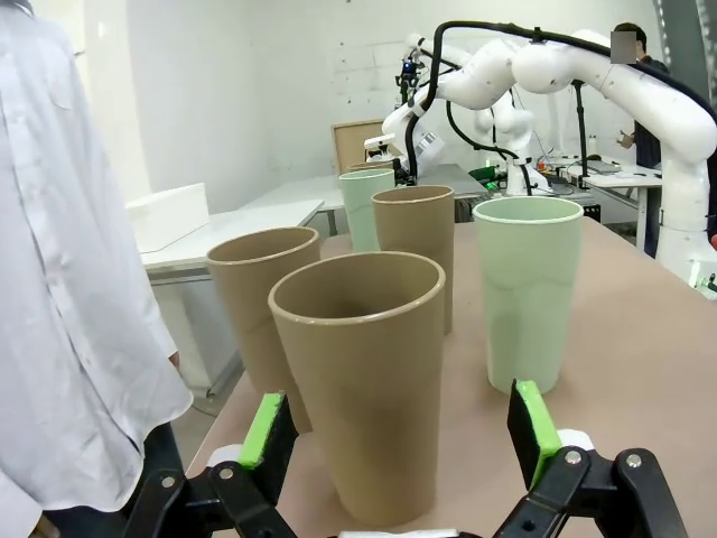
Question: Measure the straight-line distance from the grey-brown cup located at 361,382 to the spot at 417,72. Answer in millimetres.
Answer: approximately 2146 mm

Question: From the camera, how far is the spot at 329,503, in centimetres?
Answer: approximately 25.3 cm

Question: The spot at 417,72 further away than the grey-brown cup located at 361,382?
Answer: yep

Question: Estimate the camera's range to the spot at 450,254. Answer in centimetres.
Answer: approximately 41.7 cm

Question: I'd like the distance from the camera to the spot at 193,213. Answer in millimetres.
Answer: approximately 1302 mm

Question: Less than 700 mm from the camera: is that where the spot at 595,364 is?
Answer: yep

